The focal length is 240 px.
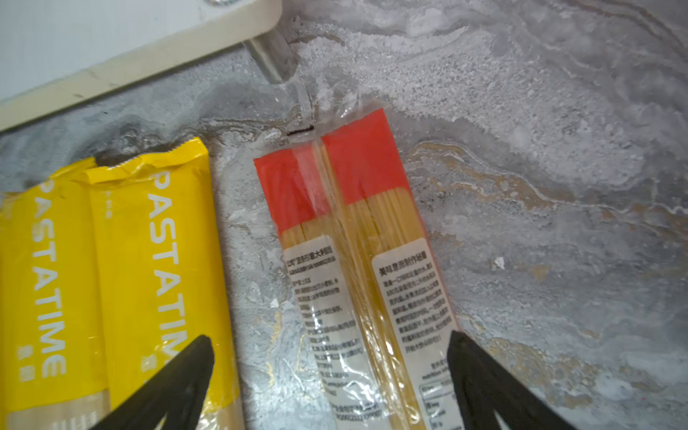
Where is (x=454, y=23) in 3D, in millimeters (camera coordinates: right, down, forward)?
(85, -120, 164)

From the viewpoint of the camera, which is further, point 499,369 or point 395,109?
point 395,109

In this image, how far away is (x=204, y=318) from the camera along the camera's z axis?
0.507 ft

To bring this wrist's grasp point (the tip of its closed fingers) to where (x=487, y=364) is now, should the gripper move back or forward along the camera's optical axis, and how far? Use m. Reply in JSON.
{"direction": "back", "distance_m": 0.024}

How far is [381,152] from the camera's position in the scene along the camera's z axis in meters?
0.142

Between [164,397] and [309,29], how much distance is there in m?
0.207

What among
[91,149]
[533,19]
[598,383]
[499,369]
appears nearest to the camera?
[499,369]

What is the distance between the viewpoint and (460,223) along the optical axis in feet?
0.499

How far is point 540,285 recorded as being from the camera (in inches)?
5.61

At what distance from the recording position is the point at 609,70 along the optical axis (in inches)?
5.71

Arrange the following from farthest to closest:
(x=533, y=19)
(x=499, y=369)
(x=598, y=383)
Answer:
(x=533, y=19) > (x=598, y=383) > (x=499, y=369)

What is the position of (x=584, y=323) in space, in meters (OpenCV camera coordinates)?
(0.146, 0.059, 0.137)

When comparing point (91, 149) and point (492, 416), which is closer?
point (492, 416)

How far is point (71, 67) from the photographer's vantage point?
12.5cm

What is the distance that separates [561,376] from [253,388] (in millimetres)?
189

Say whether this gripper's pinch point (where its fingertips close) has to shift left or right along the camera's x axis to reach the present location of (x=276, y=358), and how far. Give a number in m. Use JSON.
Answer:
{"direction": "left", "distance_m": 0.038}

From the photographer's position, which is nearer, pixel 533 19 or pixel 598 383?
pixel 598 383

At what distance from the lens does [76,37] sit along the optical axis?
126 mm

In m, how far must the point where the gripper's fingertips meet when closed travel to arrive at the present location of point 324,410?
0.094

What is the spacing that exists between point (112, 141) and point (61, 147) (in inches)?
2.07

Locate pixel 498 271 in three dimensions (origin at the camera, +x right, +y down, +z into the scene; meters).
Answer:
(0.103, 0.034, 0.147)

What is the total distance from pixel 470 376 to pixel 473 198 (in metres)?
0.104

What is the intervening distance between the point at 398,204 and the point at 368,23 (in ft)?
0.417

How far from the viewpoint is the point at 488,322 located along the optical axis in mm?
145

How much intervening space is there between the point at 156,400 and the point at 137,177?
5.74 inches

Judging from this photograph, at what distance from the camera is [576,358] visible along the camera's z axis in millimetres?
137

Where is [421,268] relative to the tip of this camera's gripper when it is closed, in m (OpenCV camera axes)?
(0.049, -0.022, 0.035)
